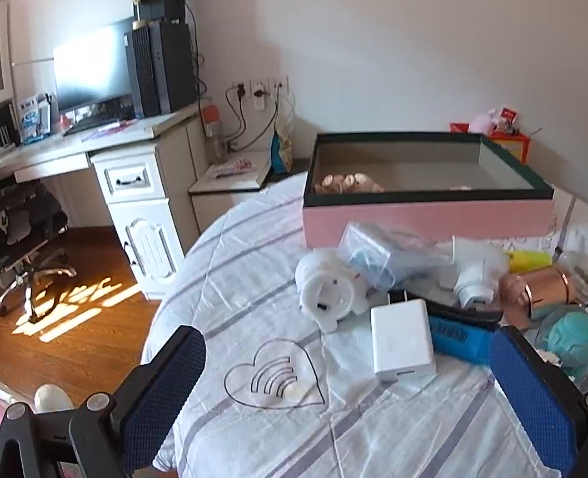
- pixel (90, 331) or pixel (474, 214) nearer camera: pixel (474, 214)
- farther from viewpoint pixel (464, 184) vs pixel (519, 238): pixel (464, 184)
- distance pixel (219, 150) to pixel (519, 238): 1.322 meters
- pixel (567, 318) z-depth: 0.185 meters
- pixel (219, 150) distance to camera: 1.442 meters
- distance from camera to pixel (214, 159): 1.446 meters
